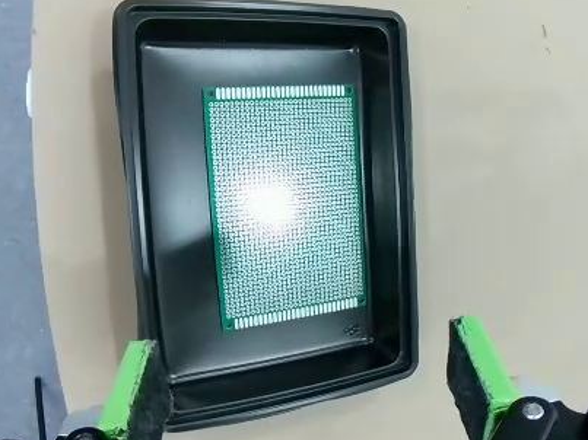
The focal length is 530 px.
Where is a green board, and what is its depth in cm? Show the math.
Location: (282, 143)
Endpoints: (279, 86), (293, 319)
Size in pixels = √((293 − 279)² + (319 − 86)²) = 233 px
Physical size ≈ 12.0 cm
Depth = focal length × physical size / size in pixels = 530 × 12.0 / 233 = 27.3 cm
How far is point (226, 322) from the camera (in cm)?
25.4
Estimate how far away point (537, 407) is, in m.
0.10
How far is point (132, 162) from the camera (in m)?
0.20
